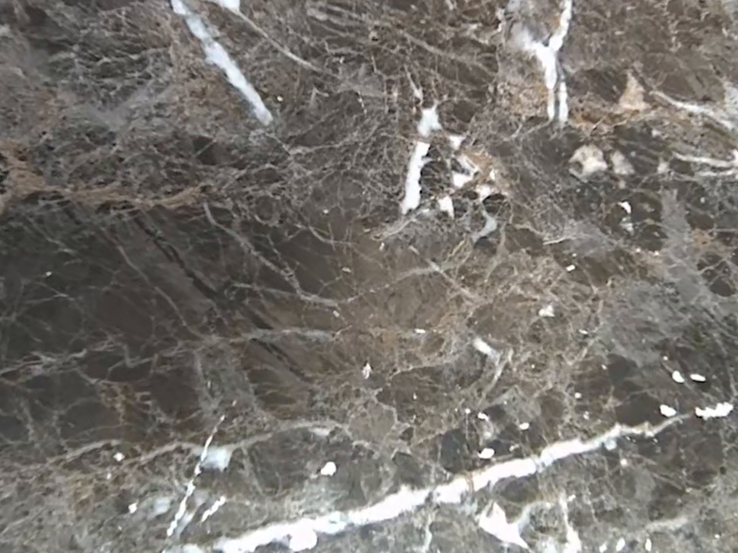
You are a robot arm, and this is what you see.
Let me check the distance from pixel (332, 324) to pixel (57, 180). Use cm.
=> I'd say 9.3cm.
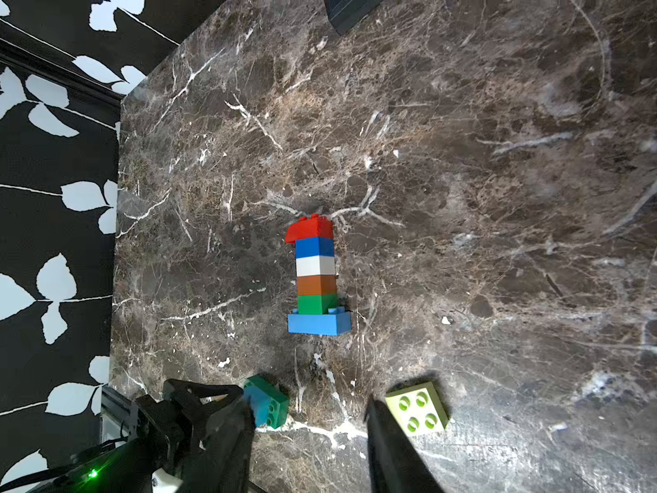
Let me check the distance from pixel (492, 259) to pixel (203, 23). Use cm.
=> I'd say 60.4cm.
